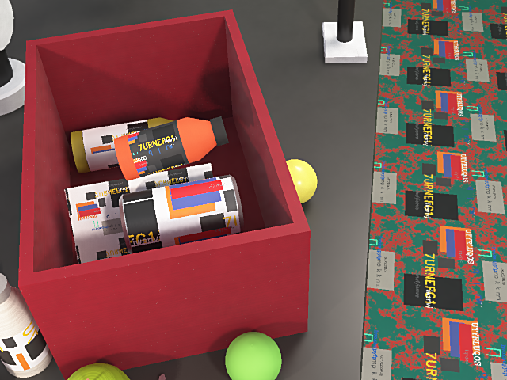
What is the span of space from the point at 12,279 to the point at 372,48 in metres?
0.646

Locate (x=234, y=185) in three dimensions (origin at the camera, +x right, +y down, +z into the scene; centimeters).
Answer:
(-2.0, -0.4, 70.3)

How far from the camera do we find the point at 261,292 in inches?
26.42

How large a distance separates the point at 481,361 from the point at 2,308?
127.6 cm

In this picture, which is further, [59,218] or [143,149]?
[59,218]

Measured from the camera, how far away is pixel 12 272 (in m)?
0.813

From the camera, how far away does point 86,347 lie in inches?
26.62

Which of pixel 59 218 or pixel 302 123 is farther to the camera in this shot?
pixel 302 123

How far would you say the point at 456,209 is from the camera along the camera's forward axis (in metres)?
1.944

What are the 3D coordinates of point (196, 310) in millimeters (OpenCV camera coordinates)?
(-56, 118, 670)

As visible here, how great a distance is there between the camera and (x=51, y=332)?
0.646 meters

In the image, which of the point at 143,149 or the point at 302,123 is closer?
the point at 143,149

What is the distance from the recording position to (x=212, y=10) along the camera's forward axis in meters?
1.188

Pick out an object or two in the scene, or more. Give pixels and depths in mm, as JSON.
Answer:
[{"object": "bottle", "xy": [168, 146], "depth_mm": 714}, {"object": "ball", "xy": [253, 357], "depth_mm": 662}]

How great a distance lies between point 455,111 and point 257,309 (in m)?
1.720

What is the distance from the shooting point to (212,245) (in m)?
0.611

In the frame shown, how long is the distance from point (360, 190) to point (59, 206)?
374mm

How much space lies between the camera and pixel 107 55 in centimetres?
87.0
